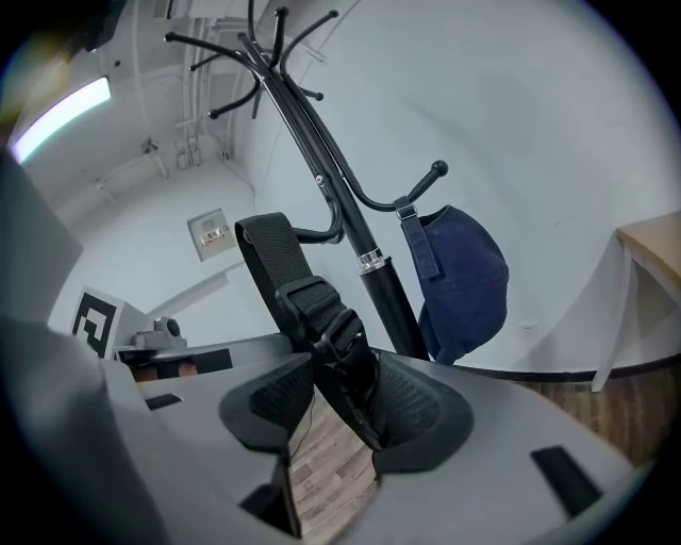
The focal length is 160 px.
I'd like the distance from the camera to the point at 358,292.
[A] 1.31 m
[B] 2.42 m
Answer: [A]
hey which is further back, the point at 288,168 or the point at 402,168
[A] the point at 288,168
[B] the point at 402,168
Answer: [A]
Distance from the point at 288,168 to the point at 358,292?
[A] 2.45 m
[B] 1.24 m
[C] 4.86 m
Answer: [B]
